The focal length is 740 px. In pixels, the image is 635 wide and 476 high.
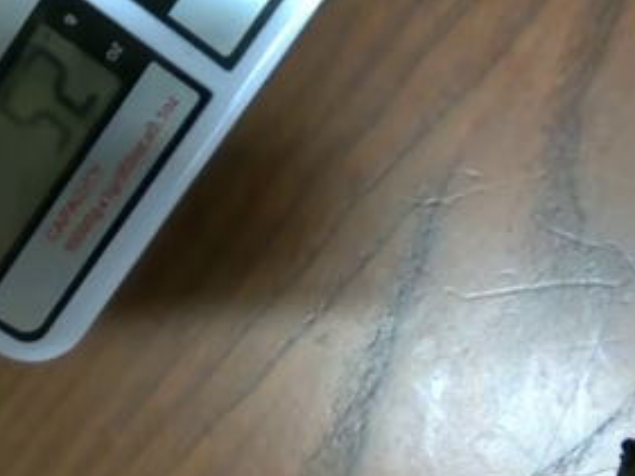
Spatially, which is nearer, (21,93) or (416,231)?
(21,93)

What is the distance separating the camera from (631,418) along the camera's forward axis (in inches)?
7.36

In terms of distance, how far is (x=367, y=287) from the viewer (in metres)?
0.177

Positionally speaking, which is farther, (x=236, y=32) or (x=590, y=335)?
(x=590, y=335)

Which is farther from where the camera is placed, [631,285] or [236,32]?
[631,285]

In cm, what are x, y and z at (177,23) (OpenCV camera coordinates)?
(-2.9, -4.4, 14.9)

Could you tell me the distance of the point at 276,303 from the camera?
176 mm

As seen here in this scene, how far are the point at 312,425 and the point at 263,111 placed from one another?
3.04 inches

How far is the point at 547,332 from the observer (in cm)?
18.2

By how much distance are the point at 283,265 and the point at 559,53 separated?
80mm

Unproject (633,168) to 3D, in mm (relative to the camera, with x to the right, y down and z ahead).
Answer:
(74, -16, 178)

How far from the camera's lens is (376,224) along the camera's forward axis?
6.90 inches

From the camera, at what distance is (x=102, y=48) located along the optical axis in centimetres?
14.7

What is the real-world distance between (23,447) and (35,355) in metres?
0.034

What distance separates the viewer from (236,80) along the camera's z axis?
15.3 cm

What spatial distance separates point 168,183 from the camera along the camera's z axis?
0.155 meters

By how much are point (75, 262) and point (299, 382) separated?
0.061 m

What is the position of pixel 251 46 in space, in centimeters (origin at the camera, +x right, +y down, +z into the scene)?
(-1.4, -4.0, 15.2)

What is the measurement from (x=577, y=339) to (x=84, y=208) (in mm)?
121

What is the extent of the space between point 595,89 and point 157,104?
101 mm

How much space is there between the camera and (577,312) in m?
0.182
